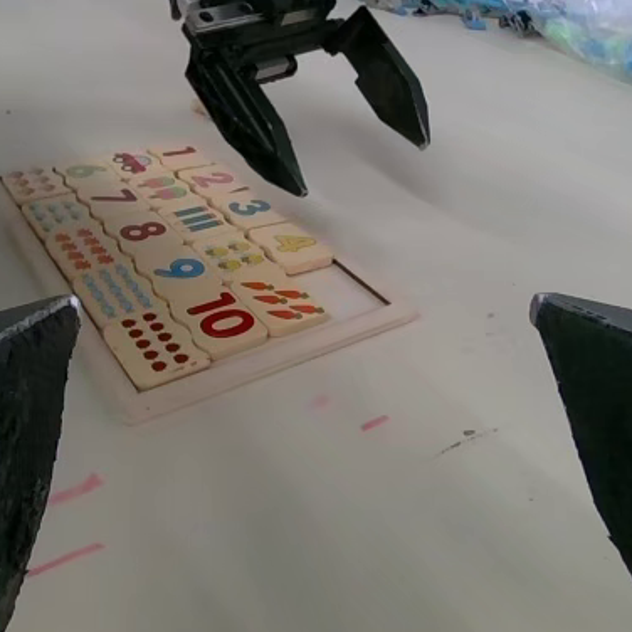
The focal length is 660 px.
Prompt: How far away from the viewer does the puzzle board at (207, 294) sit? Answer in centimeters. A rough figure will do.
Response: 27 cm

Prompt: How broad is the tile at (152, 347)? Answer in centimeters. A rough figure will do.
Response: 3 cm

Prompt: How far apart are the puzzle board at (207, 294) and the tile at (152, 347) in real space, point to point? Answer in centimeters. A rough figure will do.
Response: 4 cm

